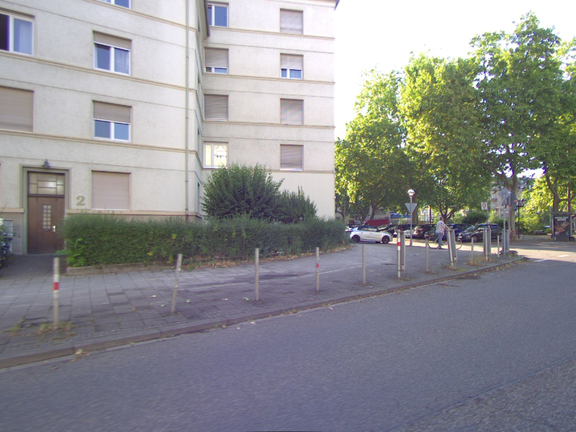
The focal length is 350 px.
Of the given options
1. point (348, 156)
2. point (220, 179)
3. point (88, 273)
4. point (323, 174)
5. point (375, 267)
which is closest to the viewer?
point (88, 273)

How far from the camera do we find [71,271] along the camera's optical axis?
8949mm

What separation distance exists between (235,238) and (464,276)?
7.16 m

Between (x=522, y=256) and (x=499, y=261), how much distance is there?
9.33 feet

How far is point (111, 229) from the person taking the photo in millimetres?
9651

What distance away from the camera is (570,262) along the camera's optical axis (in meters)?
12.4

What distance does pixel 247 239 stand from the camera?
41.6 feet

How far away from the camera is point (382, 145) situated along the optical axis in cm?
4709

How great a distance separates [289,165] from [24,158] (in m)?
14.8

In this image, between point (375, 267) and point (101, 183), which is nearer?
point (375, 267)

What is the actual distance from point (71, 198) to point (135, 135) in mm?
3865

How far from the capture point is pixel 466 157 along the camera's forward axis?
29448 millimetres

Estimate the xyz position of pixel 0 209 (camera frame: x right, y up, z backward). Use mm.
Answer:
(-11333, 234, -13953)

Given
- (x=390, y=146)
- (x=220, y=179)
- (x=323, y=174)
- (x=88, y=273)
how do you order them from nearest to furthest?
(x=88, y=273) → (x=220, y=179) → (x=323, y=174) → (x=390, y=146)

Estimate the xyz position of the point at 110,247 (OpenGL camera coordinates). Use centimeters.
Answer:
(-482, -83, -961)

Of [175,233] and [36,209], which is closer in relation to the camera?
[175,233]

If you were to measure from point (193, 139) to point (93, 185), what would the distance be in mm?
5486

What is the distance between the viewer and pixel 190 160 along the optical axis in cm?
1782

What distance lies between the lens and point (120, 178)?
1638cm

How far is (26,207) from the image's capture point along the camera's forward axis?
580 inches

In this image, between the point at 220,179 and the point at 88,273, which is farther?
the point at 220,179

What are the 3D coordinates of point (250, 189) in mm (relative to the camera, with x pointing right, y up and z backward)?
(-1537, 1035, -14439)

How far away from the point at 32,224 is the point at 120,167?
4.15m
